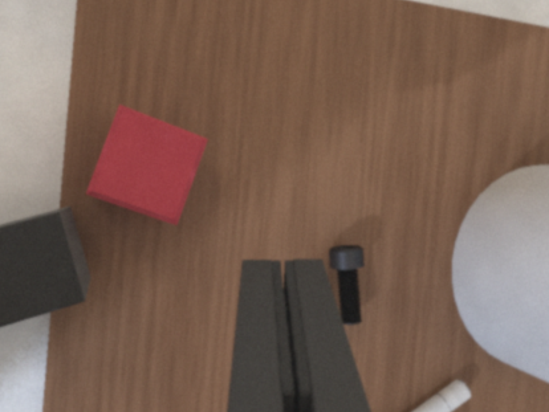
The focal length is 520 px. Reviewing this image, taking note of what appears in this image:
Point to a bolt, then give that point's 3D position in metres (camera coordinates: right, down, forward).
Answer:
(348,280), at (0.026, 0.027, 0.190)

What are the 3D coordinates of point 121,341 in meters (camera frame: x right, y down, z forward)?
(-0.052, 0.046, 0.176)

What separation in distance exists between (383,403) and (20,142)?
0.534ft

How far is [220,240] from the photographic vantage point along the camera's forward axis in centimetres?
18.4

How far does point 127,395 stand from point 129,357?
0.013 m

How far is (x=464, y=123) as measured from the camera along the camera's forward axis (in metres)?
0.212

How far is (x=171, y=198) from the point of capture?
15.2 cm

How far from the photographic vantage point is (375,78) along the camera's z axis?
20.0 cm

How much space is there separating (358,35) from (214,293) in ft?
0.359

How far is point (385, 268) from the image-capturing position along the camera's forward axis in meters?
0.204

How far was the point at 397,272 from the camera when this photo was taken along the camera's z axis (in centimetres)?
20.6

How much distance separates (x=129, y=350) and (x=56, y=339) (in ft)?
0.079

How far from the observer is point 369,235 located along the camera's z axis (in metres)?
0.202

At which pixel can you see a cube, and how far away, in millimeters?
[146,166], 149 millimeters

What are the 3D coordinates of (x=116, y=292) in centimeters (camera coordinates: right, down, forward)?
(-5.4, 2.9, 17.4)

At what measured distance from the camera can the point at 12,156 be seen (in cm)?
16.5
